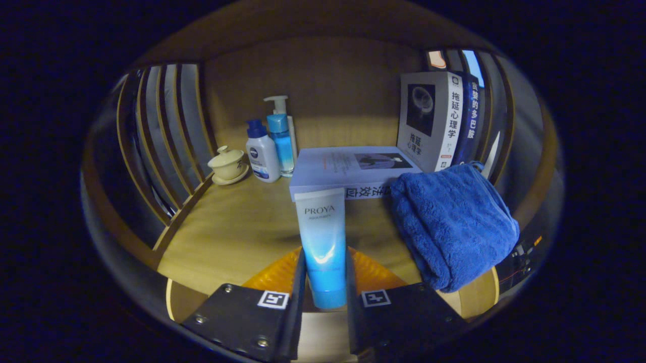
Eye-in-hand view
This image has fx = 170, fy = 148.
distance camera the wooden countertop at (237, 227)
Approximately 8.5 in

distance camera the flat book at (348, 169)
Approximately 11.0 in

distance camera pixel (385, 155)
Approximately 13.0 in

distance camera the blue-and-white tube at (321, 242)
Approximately 4.8 in

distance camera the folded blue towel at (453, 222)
Approximately 4.9 in

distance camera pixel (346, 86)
Approximately 11.1 in

